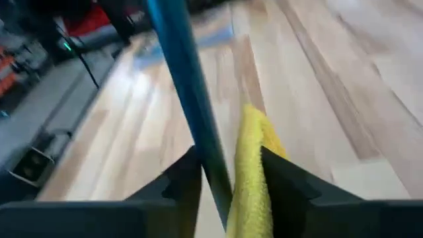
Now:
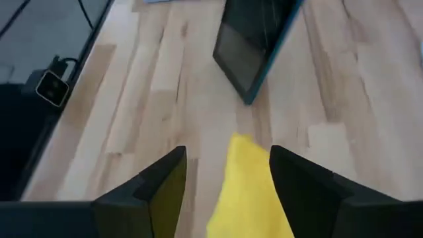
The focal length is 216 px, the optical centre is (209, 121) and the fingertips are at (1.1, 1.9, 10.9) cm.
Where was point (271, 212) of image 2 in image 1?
out of view
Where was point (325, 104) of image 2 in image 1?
[351, 136]
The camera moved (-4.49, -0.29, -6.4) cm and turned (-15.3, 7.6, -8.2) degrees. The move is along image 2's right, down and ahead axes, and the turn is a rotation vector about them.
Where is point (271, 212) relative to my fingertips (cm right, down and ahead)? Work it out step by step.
In image 1: out of view, so can't triangulate
Depth ≈ 21.2 cm
Right of the camera = (x - centre x) * depth / focal length = (271 - 209) * 21.2 / 216 = 6.1 cm
Down from the camera = (y - centre y) * depth / focal length = (212 - 121) * 21.2 / 216 = 8.9 cm
Offset = (right, down, depth) - fingertips = (6.1, 8.9, 21.2) - (1.1, 1.9, 10.9) = (5.0, 7.0, 10.3) cm
Between the fingers? no
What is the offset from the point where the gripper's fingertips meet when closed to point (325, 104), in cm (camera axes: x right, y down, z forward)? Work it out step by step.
In image 1: (351, 136)
Lens distortion: small
Corrected for the turn = (351, 136) rotated by (15.3, -7.6, 8.2) degrees = (314, 96)
Shift in x = 314 - 325 = -11 px
Pixels from centre = 314 - 209 = 105 px
Depth = (focal length * move right - pixels from centre * move ahead) / shift = (216 * (-4.49) - 105 * (-6.4)) / (-11) = (-969.84 - (-672)) / (-11) = -297.84 / (-11) = 27.1 cm
Right of the camera = (x - centre x) * depth / focal length = (325 - 209) * 27.1 / 216 = 14.6 cm
Down from the camera = (y - centre y) * depth / focal length = (104 - 121) * 27.1 / 216 = -2.1 cm
Offset = (right, down, depth) - fingertips = (14.6, -2.1, 27.1) - (1.1, 1.9, 10.9) = (13.5, -4.0, 16.2) cm
Between the fingers? no
